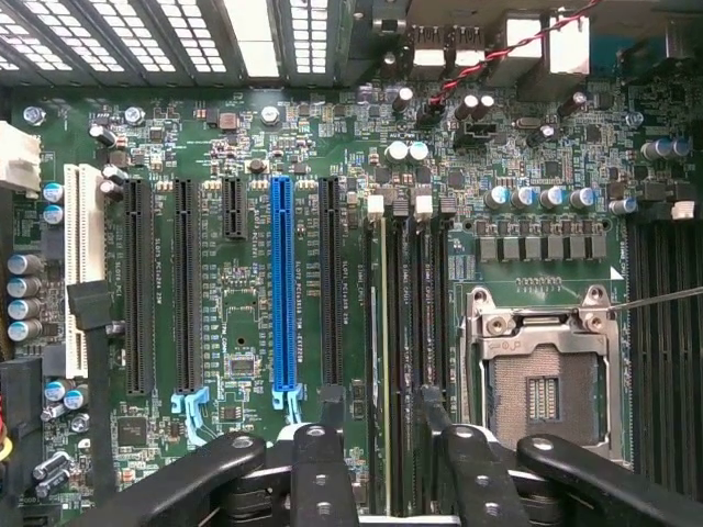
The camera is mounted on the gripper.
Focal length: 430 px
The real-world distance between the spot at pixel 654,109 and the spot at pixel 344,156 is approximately 6.0 inches.
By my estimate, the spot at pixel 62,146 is 7.3 inches from the camera.
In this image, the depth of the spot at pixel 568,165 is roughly 7.9 inches.
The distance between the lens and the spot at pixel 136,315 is 7.1 inches.
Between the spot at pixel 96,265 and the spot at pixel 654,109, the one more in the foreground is the spot at pixel 96,265.
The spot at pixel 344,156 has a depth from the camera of 7.6 inches.
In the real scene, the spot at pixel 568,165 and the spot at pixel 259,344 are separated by 6.5 inches, point to point.
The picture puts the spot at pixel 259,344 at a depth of 7.5 inches.
